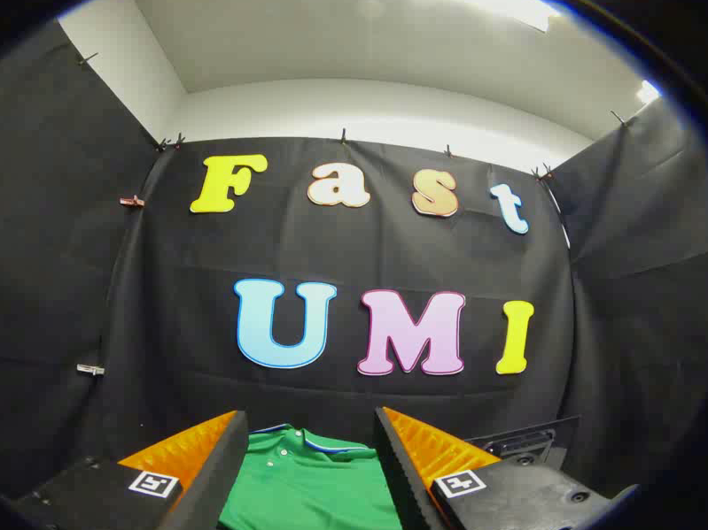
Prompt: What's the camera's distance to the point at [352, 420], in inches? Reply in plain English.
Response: From the viewpoint of this photo, the point at [352, 420] is 30.4 in away.

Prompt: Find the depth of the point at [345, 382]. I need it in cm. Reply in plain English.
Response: Along the camera's viewing axis, the point at [345, 382] is 81.8 cm out.

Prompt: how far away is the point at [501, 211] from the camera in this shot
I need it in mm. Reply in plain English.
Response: Along the camera's viewing axis, the point at [501, 211] is 1114 mm out.

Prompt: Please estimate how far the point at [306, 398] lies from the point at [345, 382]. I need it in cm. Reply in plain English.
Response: The Euclidean distance from the point at [306, 398] to the point at [345, 382] measures 13.3 cm.

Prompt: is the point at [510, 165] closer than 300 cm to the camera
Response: Yes.

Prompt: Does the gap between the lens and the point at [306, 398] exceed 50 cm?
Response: Yes.

